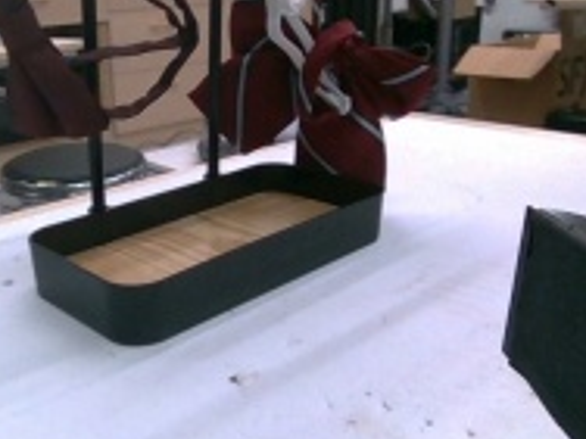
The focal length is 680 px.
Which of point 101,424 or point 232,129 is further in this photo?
point 232,129

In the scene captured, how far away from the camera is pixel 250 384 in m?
0.27

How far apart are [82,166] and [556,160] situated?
1008 mm

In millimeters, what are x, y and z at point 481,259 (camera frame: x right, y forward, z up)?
(102, 399, -22)

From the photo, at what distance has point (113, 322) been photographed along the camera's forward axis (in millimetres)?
294

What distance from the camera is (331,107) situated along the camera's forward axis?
0.42m

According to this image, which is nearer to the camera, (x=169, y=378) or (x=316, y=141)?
(x=169, y=378)

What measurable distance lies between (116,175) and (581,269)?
1.33m

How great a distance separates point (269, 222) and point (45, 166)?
1074 mm

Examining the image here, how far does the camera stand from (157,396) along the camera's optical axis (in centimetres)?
26.2

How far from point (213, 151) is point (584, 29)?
222.7cm

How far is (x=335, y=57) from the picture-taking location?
407 millimetres

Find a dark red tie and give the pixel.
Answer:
(10,7)

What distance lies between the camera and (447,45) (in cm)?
364.3

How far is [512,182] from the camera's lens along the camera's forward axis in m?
0.54

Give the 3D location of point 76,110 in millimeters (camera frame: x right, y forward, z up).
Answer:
(-111, 334, 56)

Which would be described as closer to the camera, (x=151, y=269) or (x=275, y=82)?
(x=151, y=269)

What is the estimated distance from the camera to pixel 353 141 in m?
0.44
